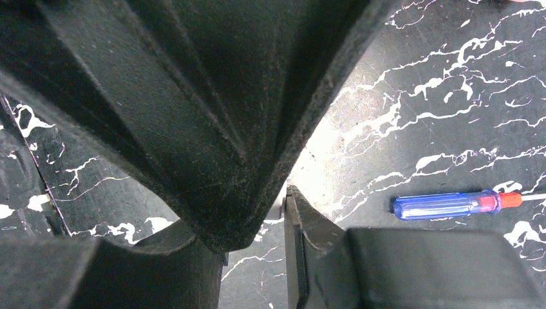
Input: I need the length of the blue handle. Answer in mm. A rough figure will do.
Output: Roughly 99 millimeters.
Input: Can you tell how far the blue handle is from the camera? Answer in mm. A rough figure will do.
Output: About 258 millimeters from the camera.
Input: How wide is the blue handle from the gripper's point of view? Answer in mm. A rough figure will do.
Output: Close to 22 millimeters.
